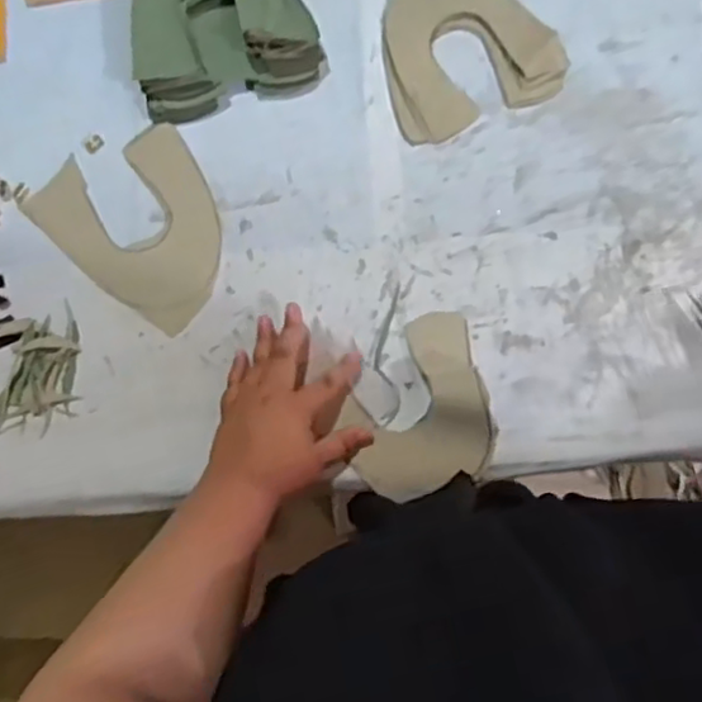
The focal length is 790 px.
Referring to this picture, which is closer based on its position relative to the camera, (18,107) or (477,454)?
(477,454)

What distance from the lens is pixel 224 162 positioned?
0.747 m

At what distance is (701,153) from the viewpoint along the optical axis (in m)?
0.737

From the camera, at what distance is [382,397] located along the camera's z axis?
68.2cm

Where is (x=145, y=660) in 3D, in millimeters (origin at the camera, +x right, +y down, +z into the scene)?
(-110, 166, 421)

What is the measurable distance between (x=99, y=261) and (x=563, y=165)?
44.1cm

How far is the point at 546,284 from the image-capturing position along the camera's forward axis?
2.312 ft

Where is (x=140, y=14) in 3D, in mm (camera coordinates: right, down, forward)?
(-200, -319, 746)

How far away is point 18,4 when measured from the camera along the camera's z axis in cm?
80.6

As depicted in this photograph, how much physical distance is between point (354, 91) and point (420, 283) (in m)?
0.207

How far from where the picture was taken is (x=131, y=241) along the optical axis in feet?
2.393

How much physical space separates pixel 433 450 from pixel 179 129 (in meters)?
0.388

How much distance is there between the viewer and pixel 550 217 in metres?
0.725

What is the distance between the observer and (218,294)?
0.715 m

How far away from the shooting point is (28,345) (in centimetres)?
70.4

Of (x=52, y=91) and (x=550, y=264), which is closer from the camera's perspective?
(x=550, y=264)

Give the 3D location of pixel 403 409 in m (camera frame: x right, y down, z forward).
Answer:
(0.045, 0.051, 0.676)

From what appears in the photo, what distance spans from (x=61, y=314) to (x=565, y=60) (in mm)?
534

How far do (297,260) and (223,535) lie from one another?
0.281 metres

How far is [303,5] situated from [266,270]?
0.263 metres
